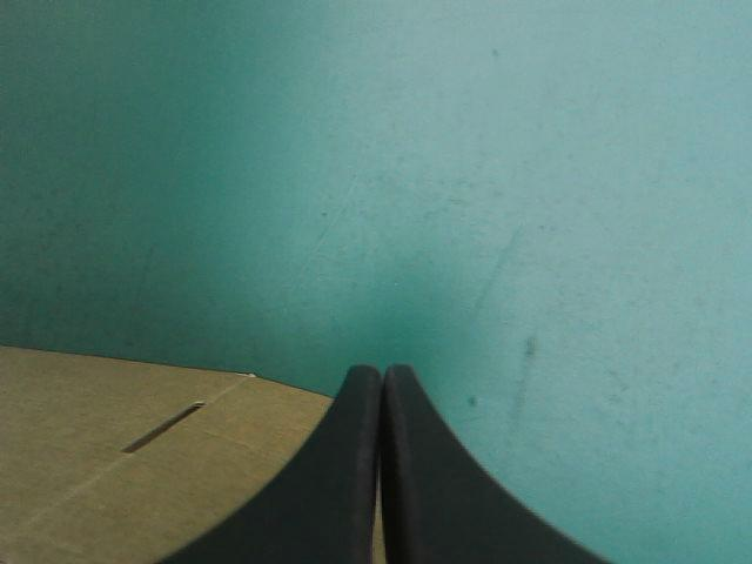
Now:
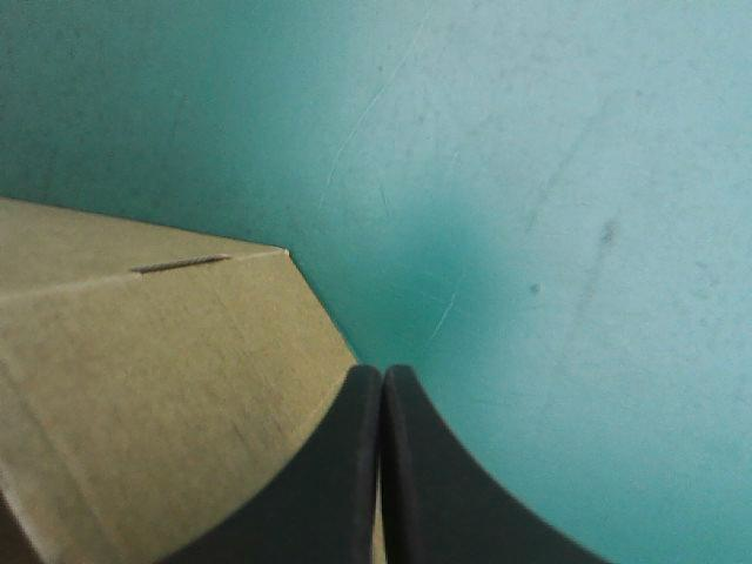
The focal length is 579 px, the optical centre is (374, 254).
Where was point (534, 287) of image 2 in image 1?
[471, 399]
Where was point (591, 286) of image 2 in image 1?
[520, 395]
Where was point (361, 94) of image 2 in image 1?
[310, 237]
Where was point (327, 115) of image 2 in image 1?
[281, 257]
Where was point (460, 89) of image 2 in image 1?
[394, 230]
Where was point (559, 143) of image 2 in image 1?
[481, 272]
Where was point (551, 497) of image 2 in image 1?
out of view
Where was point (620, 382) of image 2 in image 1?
[555, 483]
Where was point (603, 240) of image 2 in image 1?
[526, 354]
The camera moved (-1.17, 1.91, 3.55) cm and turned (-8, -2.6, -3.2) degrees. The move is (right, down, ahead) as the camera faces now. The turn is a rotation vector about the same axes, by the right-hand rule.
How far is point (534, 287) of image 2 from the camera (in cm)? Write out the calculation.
Match in image 1: (471, 399)
Lens distortion: small
Without the rotation = (471, 399) rotated by (8, 2.6, 3.2) degrees = (490, 322)
Shift in x = 490 - 534 = -44 px
Pixels from centre = 490 - 374 = 116 px
Depth = (focal length * move right - pixels from centre * move ahead) / shift = (579 * (-1.17) - 116 * 3.55) / (-44) = (-677.43 - 411.8) / (-44) = -1089.23 / (-44) = 24.8 cm
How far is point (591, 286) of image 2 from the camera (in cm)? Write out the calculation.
Match in image 1: (520, 395)
Lens distortion: small
Without the rotation = (520, 395) rotated by (8, 2.6, 3.2) degrees = (539, 321)
Shift in x = 539 - 591 = -52 px
Pixels from centre = 539 - 374 = 165 px
Depth = (focal length * move right - pixels from centre * move ahead) / shift = (579 * (-1.17) - 165 * 3.55) / (-52) = (-677.43 - 585.75) / (-52) = -1263.18 / (-52) = 24.3 cm
